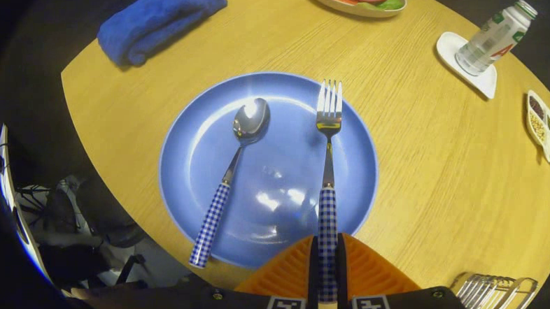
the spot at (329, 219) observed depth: 143 millimeters
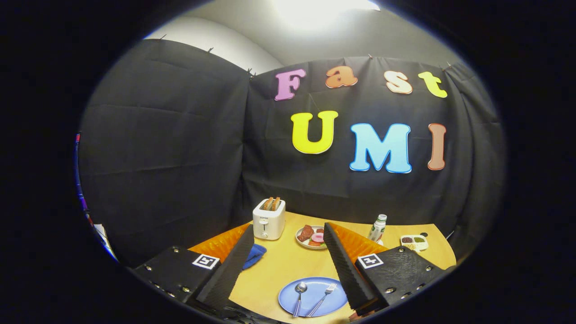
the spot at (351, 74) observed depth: 790 millimeters
